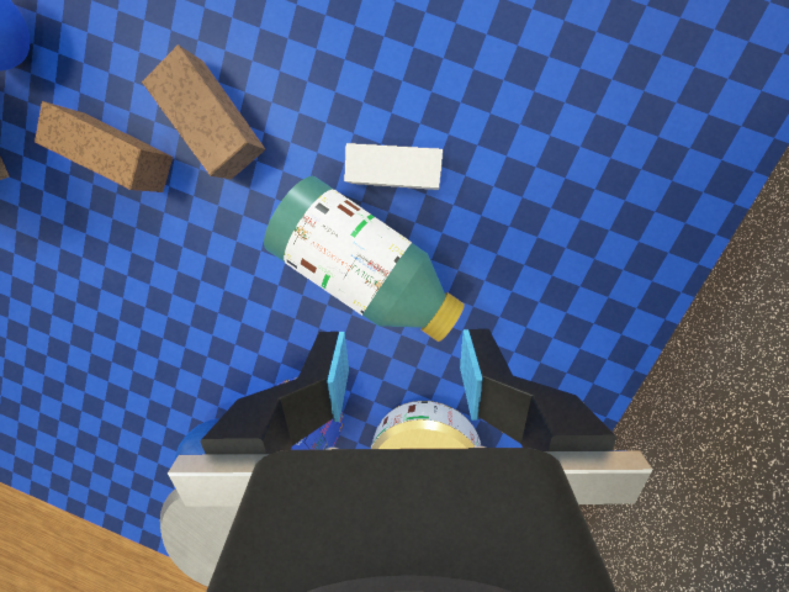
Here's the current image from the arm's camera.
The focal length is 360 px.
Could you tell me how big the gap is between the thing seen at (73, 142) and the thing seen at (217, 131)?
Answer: Approximately 0.026 m.
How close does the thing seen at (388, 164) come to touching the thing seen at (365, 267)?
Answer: Approximately 0.008 m.
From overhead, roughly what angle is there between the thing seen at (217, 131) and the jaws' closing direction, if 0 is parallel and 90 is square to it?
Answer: Approximately 56°.
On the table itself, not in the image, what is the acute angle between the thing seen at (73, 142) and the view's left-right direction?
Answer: Approximately 25°.
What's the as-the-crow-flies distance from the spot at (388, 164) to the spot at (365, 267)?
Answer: Approximately 0.070 m.
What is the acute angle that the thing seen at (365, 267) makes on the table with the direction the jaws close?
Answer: Approximately 35°.
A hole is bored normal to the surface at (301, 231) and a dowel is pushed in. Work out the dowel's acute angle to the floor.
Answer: Approximately 87°.
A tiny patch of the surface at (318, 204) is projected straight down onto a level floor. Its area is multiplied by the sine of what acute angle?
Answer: Approximately 48°.
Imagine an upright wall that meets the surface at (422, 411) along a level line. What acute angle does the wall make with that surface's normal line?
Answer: Approximately 90°.
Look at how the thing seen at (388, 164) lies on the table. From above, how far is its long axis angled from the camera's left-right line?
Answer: Approximately 4°.
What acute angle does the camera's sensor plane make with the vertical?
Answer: Approximately 75°.
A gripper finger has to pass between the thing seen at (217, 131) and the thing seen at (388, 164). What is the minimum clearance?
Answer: Approximately 0.063 m.
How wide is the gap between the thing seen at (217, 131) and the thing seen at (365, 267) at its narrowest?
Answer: Approximately 0.049 m.
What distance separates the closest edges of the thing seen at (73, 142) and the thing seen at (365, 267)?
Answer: Approximately 0.105 m.
